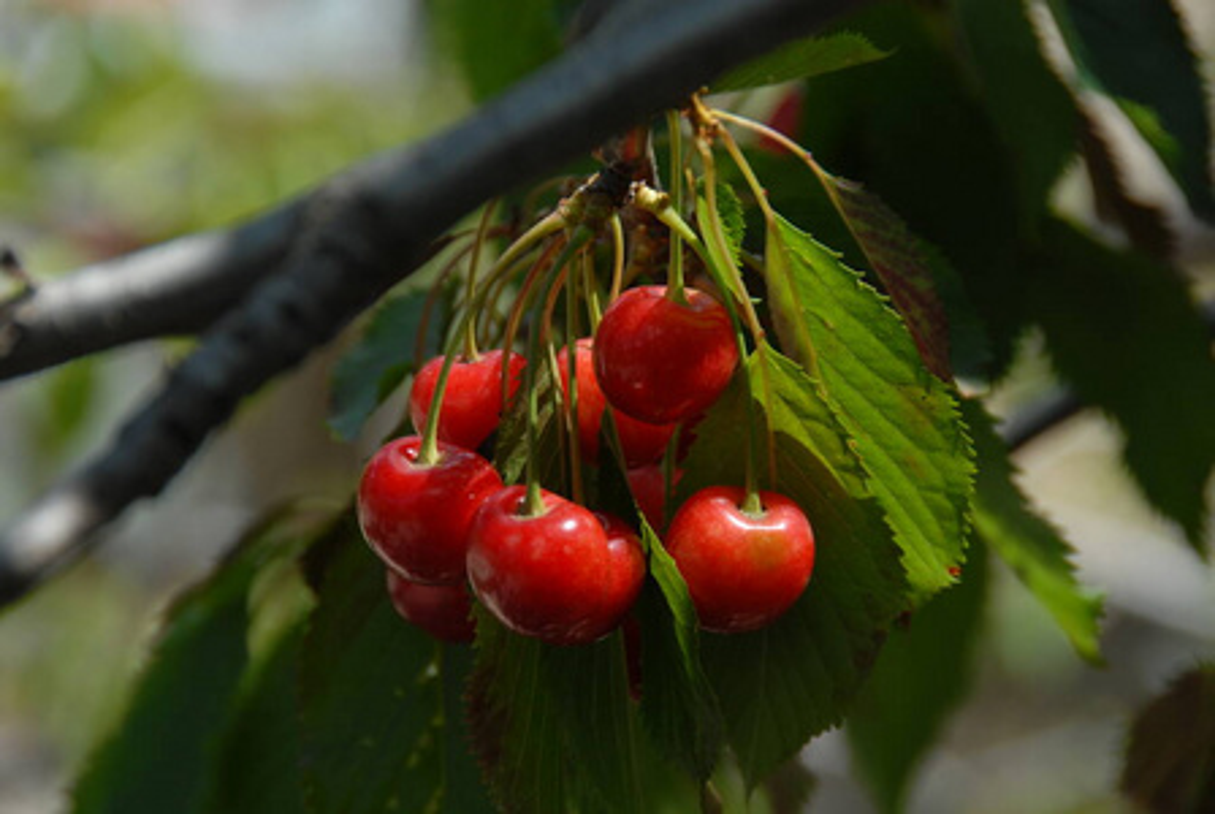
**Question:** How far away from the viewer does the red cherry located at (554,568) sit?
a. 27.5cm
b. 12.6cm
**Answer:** a.

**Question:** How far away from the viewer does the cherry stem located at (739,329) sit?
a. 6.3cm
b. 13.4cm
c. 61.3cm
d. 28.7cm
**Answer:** d.

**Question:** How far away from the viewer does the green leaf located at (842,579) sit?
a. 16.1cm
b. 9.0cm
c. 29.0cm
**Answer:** c.

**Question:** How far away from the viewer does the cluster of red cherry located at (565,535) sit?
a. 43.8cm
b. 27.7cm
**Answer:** b.

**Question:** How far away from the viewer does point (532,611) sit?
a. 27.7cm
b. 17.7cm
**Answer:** a.

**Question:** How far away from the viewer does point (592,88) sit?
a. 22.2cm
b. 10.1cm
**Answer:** a.

